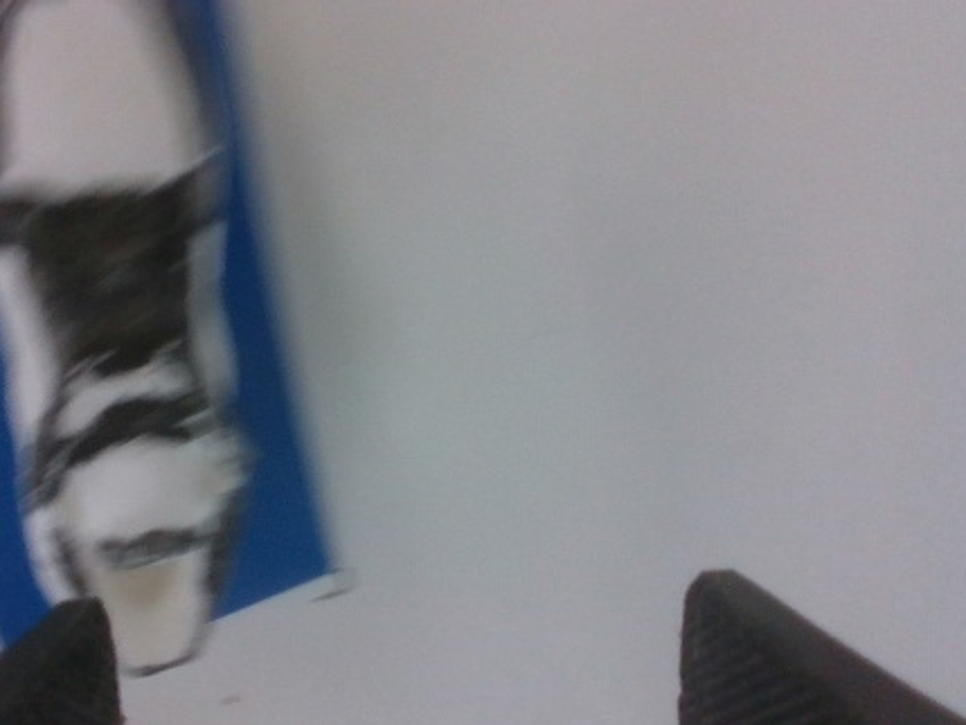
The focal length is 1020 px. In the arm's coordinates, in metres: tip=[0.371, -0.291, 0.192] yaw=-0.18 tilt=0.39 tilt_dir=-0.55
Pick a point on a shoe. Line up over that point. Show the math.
Shoe: pixel (111, 338)
Going straight down, the gripper lands at: (184, 290)
Gap right in the picture ≈ -0.017 m
Gap up in the picture ≈ -0.007 m
Picture right, in the arm's axes = (cos(yaw), sin(yaw)) = (cos(-0.18), sin(-0.18)) = (0.984, -0.179)
Picture up, in the arm's axes = (-sin(yaw), cos(yaw)) = (0.179, 0.984)
Move = gap right * picture right + gap up * picture up = -0.017 * (0.984, -0.179) + (-0.007) * (0.179, 0.984) = (-0.018, -0.004) m
Target = tip + move = (0.371, -0.291) + (-0.018, -0.004) = (0.353, -0.295) m
Distance to move = sqrt((-0.018)^2 + (-0.004)^2) = 0.018 m
Lined up before moving (within 0.02 m)? 0.018 < 0.02, so yes
